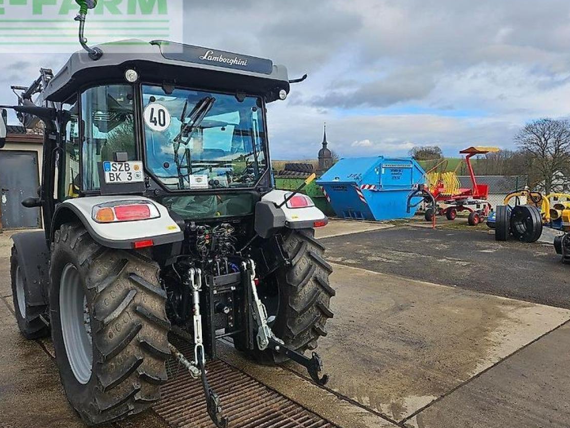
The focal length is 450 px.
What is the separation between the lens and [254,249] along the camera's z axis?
11.2ft

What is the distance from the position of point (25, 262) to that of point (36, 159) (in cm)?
977

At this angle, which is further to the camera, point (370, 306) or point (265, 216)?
point (370, 306)

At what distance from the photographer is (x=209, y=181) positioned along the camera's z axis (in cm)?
315

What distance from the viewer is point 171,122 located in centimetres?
299

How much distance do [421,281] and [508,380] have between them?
3049 millimetres

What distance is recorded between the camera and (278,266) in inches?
127

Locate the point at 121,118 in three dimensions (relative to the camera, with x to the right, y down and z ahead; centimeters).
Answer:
(-105, -61, 292)

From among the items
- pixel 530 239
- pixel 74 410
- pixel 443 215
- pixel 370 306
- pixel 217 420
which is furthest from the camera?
pixel 443 215

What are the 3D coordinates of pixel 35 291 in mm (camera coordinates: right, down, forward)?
(-2140, 662, 3875)

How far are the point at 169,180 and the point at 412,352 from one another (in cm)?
245

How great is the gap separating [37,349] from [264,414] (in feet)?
7.74

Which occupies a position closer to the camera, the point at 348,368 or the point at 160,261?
the point at 160,261

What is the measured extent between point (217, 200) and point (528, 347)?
9.63 feet

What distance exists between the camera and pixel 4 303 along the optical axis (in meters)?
5.43

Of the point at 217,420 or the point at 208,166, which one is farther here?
the point at 208,166

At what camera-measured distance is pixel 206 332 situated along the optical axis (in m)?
2.93

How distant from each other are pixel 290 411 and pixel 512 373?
1768 mm

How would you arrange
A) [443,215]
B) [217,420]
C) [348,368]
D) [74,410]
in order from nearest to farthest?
[217,420] → [74,410] → [348,368] → [443,215]

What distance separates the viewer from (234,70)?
3.01m

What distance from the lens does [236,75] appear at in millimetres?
3060

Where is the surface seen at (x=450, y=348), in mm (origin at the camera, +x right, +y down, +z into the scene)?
(1428, 1162, 3834)

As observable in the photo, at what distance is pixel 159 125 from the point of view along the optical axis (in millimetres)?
2927
